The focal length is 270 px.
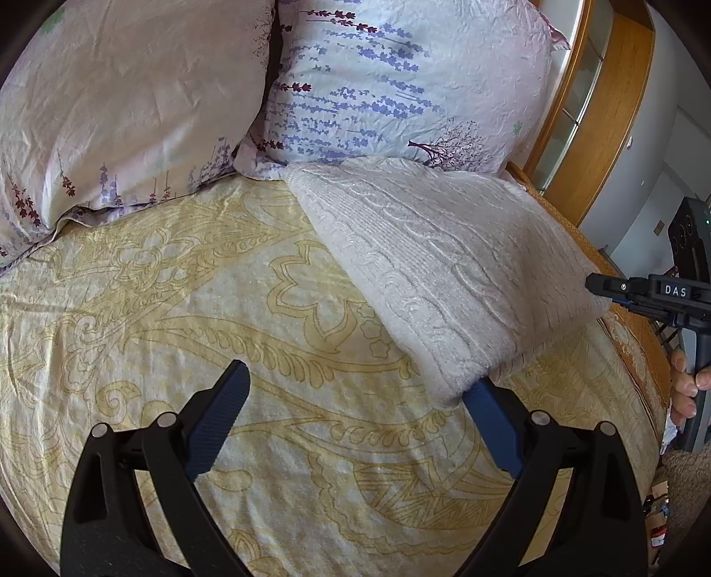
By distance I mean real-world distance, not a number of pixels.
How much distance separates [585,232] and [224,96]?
1.88 meters

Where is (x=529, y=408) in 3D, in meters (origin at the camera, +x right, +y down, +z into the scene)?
(0.115, 0.078, 0.140)

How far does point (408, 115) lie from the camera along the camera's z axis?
9.58 inches

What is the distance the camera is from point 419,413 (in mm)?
129

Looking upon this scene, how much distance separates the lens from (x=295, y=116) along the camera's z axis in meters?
0.23

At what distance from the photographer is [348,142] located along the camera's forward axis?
256 mm

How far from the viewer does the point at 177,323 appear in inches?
5.20

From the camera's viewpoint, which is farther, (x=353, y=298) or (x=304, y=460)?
(x=353, y=298)

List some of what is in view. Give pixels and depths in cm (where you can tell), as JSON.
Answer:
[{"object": "yellow patterned bedspread", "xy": [178, 311], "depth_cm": 13.8}, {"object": "cream cable-knit sweater", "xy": [445, 266]}]

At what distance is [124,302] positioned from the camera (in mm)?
130

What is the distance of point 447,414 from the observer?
131 mm

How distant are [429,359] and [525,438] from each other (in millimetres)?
57

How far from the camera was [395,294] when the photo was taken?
0.14 metres

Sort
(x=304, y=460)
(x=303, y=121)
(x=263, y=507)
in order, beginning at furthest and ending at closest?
1. (x=303, y=121)
2. (x=304, y=460)
3. (x=263, y=507)

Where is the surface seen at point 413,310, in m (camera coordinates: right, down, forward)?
(0.028, 0.010, 0.126)

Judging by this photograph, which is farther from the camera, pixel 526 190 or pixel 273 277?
pixel 526 190

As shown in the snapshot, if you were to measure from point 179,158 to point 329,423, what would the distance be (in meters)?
0.22

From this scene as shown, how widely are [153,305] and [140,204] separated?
12.9cm
